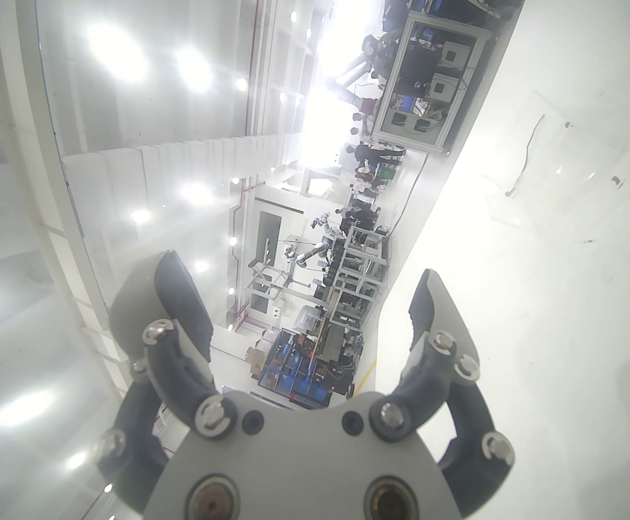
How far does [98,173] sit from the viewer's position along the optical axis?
110.12 inches

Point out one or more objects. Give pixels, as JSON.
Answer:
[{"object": "loose tie", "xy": [527, 147]}]

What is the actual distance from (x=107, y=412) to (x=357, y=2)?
32.161ft

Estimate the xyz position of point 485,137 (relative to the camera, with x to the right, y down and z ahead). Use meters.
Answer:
(0.301, -0.205, 0.378)

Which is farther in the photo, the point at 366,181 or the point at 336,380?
the point at 366,181

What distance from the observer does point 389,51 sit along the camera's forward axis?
260.9 cm

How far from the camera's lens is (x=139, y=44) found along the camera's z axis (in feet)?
9.06

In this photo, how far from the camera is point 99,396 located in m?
4.21

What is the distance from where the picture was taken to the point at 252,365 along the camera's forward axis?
5520mm

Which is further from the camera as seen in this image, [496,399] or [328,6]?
[328,6]

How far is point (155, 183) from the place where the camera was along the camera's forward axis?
3480 millimetres

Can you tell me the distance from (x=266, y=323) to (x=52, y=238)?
187.97 inches

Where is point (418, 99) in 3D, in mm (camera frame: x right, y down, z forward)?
(1262, -1804, 2568)

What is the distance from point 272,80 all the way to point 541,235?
6.32 metres

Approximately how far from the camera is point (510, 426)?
162 mm

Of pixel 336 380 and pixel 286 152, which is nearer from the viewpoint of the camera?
pixel 336 380

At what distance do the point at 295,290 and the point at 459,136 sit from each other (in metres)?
4.20

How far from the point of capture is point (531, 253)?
0.669 feet
